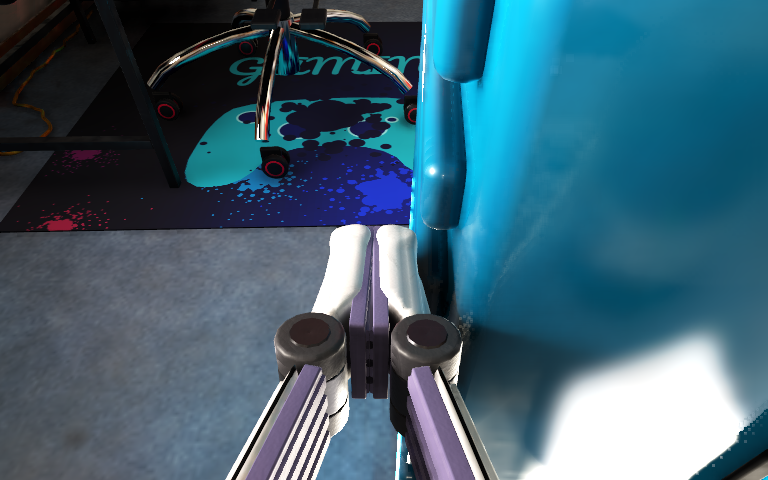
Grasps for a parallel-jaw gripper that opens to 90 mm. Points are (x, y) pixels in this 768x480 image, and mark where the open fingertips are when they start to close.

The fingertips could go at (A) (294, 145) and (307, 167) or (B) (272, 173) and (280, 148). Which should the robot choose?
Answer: B

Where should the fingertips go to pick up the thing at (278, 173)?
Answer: [[255, 159], [294, 160]]

